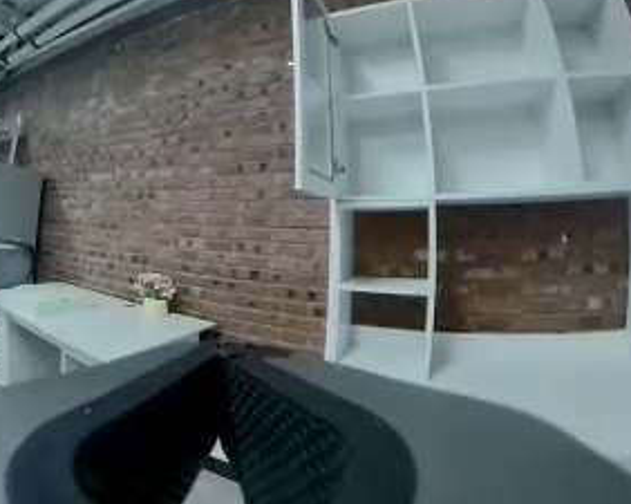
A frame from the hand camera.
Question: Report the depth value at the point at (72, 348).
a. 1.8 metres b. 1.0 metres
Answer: b

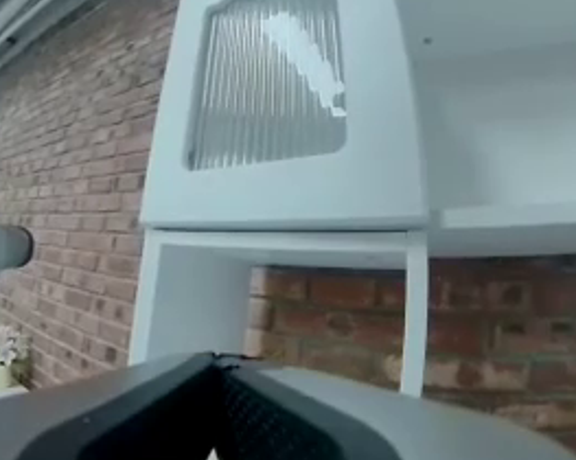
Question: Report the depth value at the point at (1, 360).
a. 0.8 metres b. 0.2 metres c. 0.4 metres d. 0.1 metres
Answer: a

